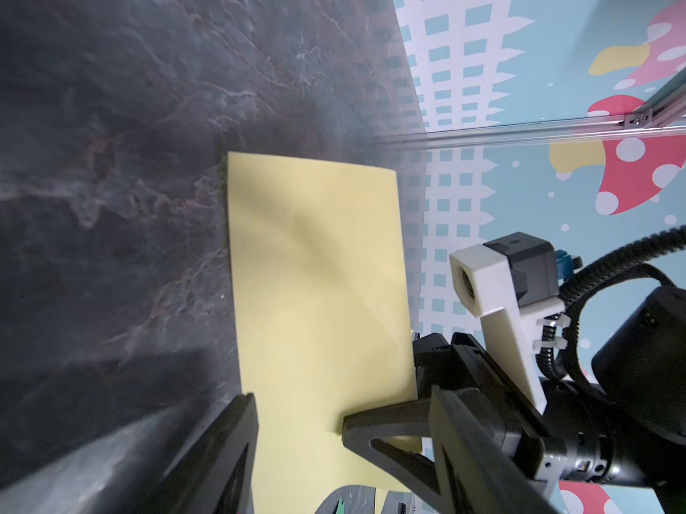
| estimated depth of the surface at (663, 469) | 16.1 centimeters. |
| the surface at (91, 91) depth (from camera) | 5.8 centimeters. |
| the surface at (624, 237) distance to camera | 60.7 centimeters. |
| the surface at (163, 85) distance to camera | 7.2 centimeters. |
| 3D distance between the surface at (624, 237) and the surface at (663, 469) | 62.6 centimeters. |
